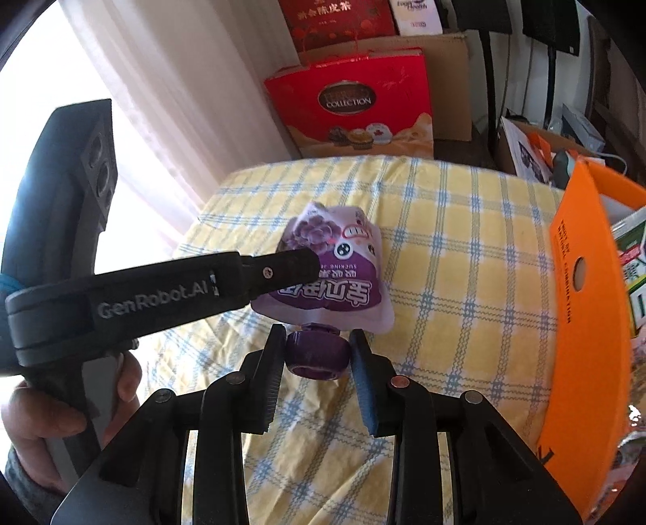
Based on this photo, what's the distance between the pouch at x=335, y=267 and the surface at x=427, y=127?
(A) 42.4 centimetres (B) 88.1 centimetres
(A) 42.4 centimetres
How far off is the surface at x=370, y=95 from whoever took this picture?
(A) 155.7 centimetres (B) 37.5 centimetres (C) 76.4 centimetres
(B) 37.5 centimetres
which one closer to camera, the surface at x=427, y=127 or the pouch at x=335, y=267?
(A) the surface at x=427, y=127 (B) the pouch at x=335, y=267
(B) the pouch at x=335, y=267
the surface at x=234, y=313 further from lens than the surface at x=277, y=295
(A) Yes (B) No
(A) Yes
